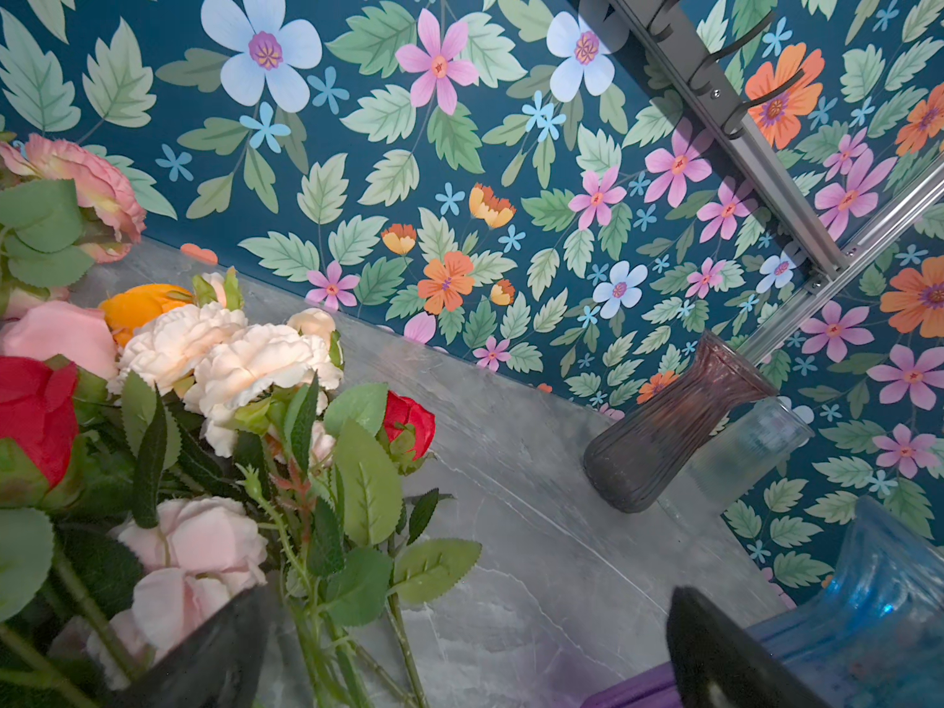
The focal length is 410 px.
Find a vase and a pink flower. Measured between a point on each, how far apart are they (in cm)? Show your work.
Vase: pixel (634, 457), depth ~ 50.1 cm
Pink flower: pixel (436, 63), depth ~ 38.8 cm
Offset across the image ~ 43.3 cm
Depth offset = 50.1 - 38.8 = 11.3 cm
Total distance = sqrt(offset across the image**2 + depth offset**2) = sqrt(43.3**2 + 11.3**2) = 44.8 cm
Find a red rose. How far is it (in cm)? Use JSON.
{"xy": [11, 411], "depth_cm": 15.3}
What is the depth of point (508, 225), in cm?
50.9
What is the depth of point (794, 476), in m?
0.699
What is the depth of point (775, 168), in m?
0.520
